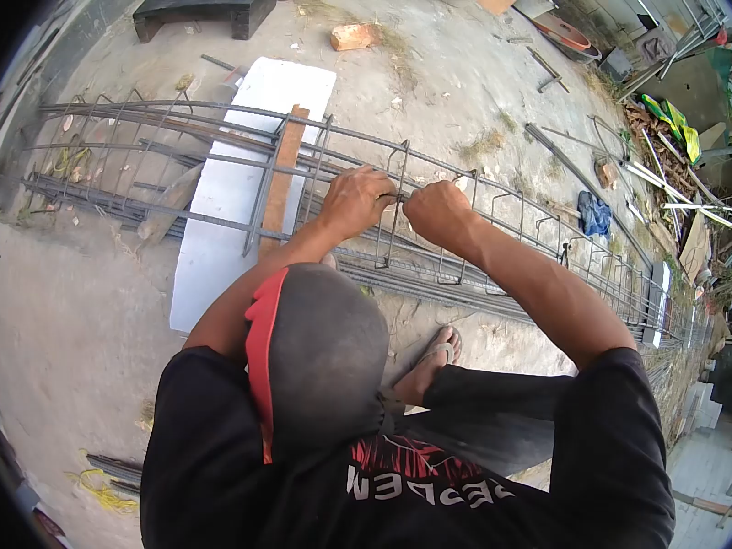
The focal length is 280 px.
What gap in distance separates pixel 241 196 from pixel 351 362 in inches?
15.43

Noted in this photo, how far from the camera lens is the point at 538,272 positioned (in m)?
0.266

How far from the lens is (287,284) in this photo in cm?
19.3

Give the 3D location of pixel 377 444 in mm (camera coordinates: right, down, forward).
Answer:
(9, 194, 280)

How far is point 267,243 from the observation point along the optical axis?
0.406 m

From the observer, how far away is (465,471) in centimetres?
22.3

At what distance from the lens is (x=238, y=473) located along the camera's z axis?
152 millimetres

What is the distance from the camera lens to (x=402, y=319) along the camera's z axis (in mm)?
708

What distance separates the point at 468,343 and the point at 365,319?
0.660 meters

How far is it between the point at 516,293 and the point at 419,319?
44.3 cm

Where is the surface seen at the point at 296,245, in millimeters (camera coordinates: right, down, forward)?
(-93, -38, 364)

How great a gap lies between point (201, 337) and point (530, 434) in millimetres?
486

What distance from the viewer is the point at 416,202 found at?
382 millimetres

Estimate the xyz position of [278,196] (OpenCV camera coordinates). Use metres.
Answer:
(-0.138, -0.121, 0.413)

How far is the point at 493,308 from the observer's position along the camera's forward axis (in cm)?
76.1

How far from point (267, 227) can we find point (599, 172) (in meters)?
1.413

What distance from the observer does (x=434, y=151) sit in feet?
2.345
